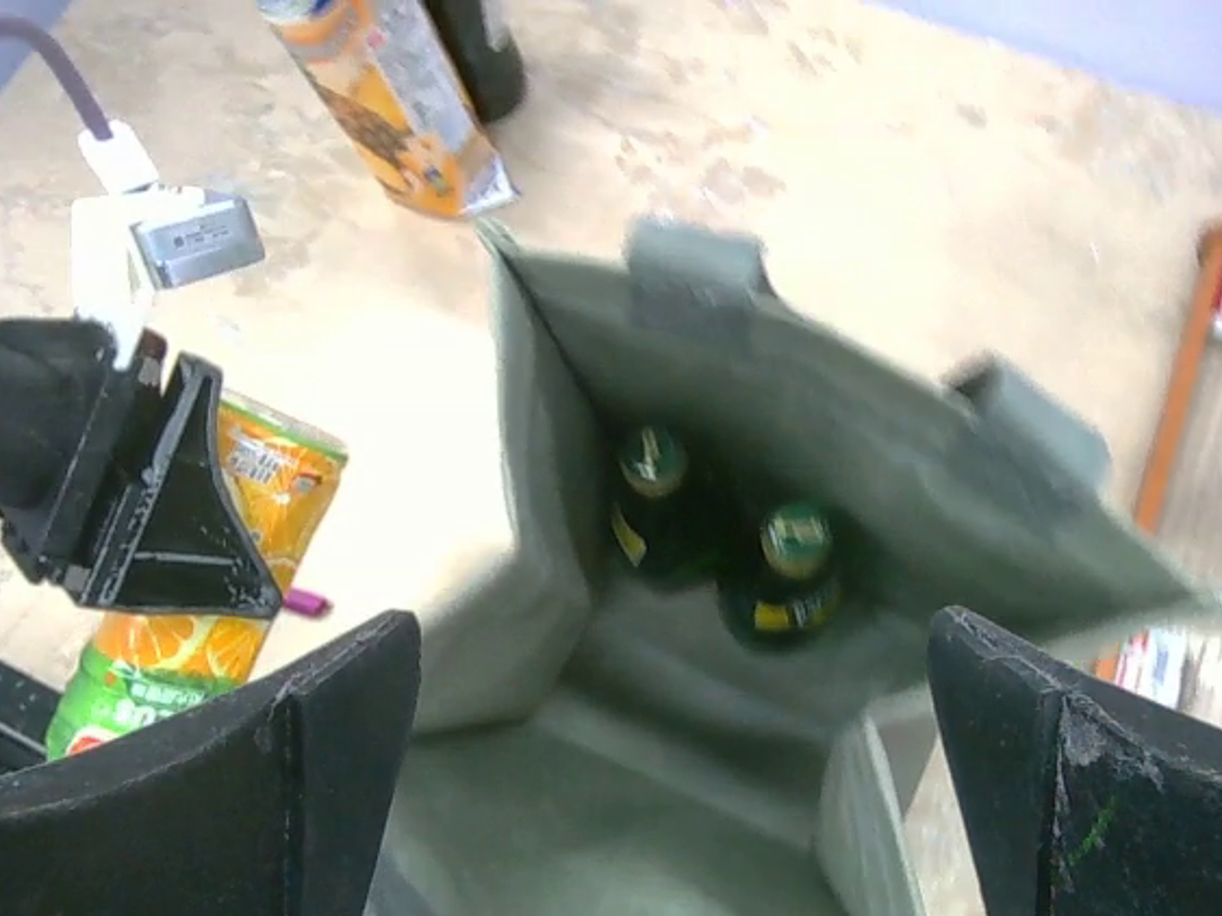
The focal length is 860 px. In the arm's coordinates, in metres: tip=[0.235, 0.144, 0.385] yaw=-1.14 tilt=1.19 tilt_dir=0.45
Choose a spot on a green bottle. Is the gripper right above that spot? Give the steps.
Green bottle: at (667, 526)
Where the gripper would land: (711, 743)
Error right in the picture: about -0.017 m
Error up in the picture: about 0.096 m
Picture right, in the arm's axes = (cos(yaw), sin(yaw)) = (cos(-1.14), sin(-1.14)) = (0.418, -0.909)
Picture up, in the arm's axes = (-sin(yaw), cos(yaw)) = (0.909, 0.418)
Move = error right * picture right + error up * picture up = -0.017 * (0.418, -0.909) + 0.096 * (0.909, 0.418) = (0.080, 0.056) m
Target = tip + move = (0.235, 0.144) + (0.080, 0.056) = (0.315, 0.200) m
Distance to move = sqrt(0.080^2 + 0.056^2) = 0.098 m
Lined up (within 0.02 m)? 0.098 >= 0.02, so no
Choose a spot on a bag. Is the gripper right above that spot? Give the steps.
Bag: at (643, 841)
Where the gripper would land: (711, 743)
Error right in the picture: about -0.028 m
Error up in the picture: about -0.047 m
Picture right, in the arm's axes = (cos(yaw), sin(yaw)) = (cos(-1.14), sin(-1.14)) = (0.418, -0.909)
Picture up, in the arm's axes = (-sin(yaw), cos(yaw)) = (0.909, 0.418)
Move = error right * picture right + error up * picture up = -0.028 * (0.418, -0.909) + (-0.047) * (0.909, 0.418) = (-0.054, 0.006) m
Target = tip + move = (0.235, 0.144) + (-0.054, 0.006) = (0.181, 0.150) m
Distance to move = sqrt((-0.054)^2 + 0.006^2) = 0.054 m
Lined up (within 0.02 m)? 0.054 >= 0.02, so no
